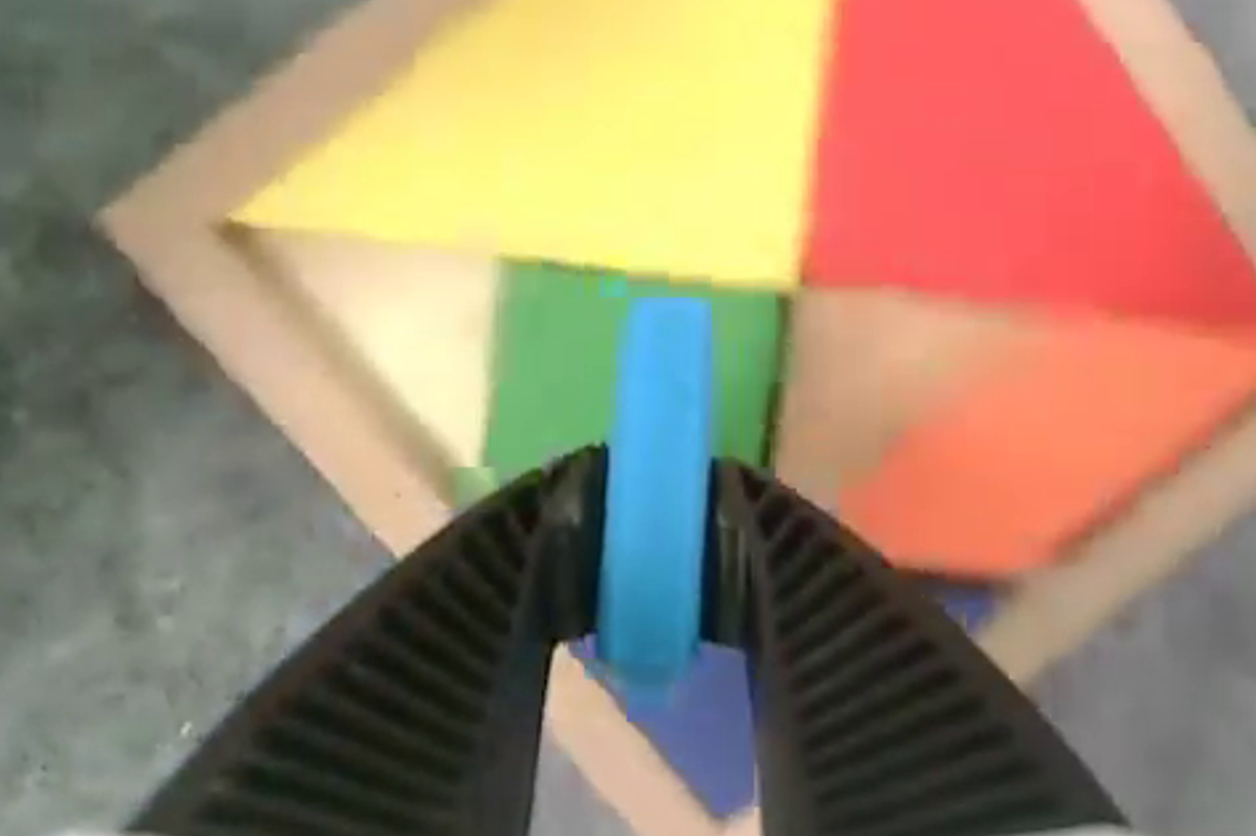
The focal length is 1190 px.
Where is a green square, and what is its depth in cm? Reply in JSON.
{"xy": [561, 311], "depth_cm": 14.7}
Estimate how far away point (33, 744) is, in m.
0.156
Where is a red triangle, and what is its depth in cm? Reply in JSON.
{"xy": [997, 165], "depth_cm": 15.1}
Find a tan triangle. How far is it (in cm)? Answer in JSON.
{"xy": [407, 309], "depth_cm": 15.2}
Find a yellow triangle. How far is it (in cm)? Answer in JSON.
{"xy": [614, 118], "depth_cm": 14.6}
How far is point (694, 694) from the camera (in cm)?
16.0
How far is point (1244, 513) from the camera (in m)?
0.175
